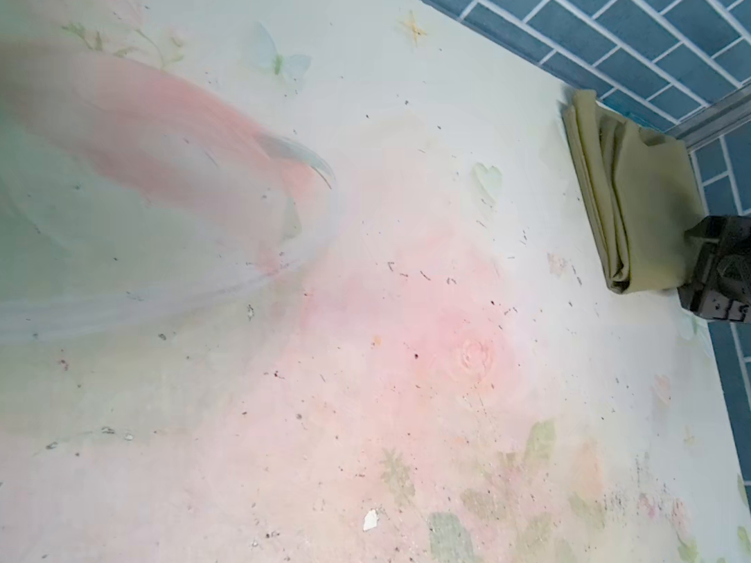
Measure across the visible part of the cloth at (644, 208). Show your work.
True size ≈ 19.8 cm
Endpoints: (618, 114), (666, 288)
Apparent size = √((666 − 618)² + (288 − 114)²) = 180 px
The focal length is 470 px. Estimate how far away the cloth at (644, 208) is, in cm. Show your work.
Depth = focal length × true size ÷ apparent size = 470 × 19.8 ÷ 180 = 51.7 cm
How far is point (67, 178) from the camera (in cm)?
22.3
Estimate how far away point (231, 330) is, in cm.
25.4
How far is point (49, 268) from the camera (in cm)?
21.2
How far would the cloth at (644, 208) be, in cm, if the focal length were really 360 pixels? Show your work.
Depth = focal length × true size ÷ apparent size = 360 × 19.8 ÷ 180 = 39.6 cm
